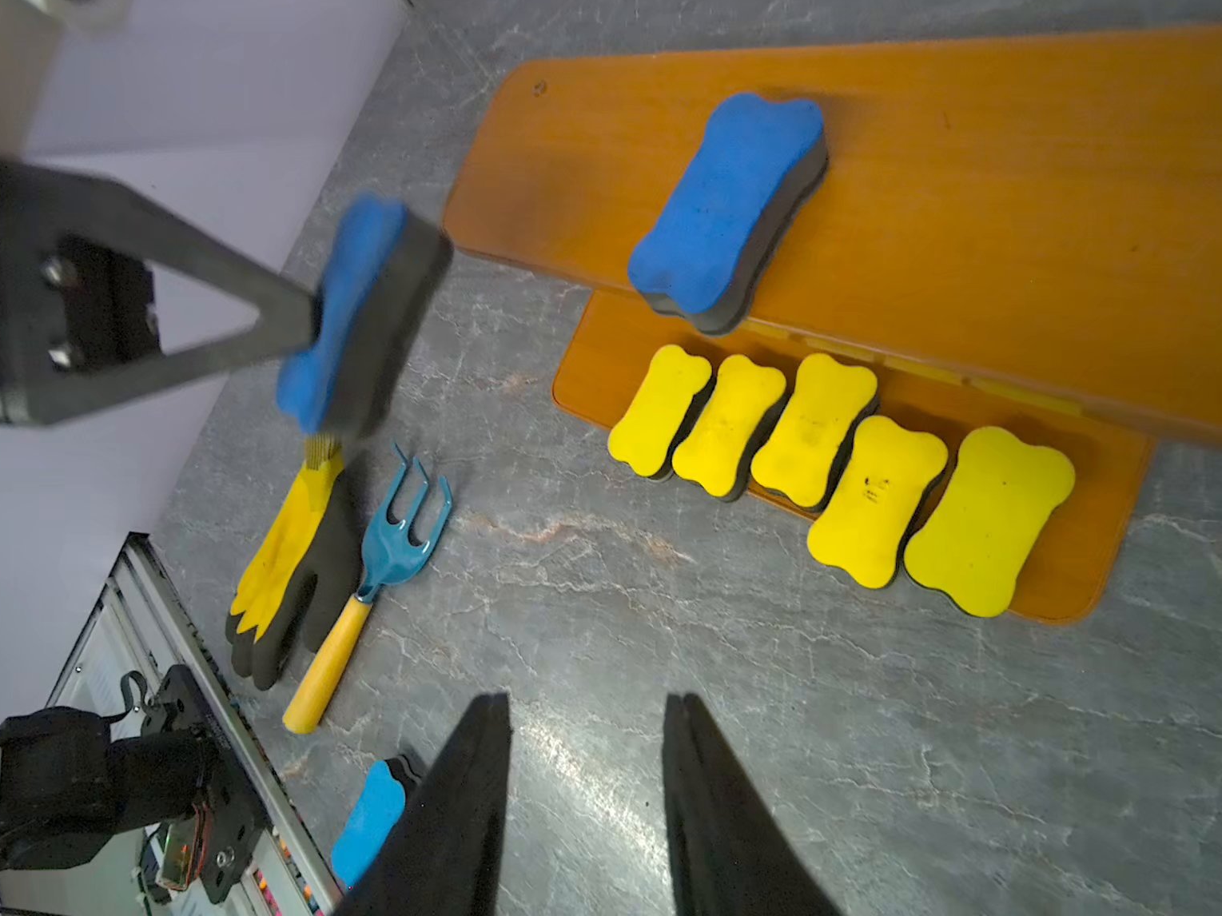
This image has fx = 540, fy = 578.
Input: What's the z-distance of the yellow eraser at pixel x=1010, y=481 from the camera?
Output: Approx. 0.224 m
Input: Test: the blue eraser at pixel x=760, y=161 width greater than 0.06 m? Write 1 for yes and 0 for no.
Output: 0
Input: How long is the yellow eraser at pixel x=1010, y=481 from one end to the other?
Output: Approx. 0.068 m
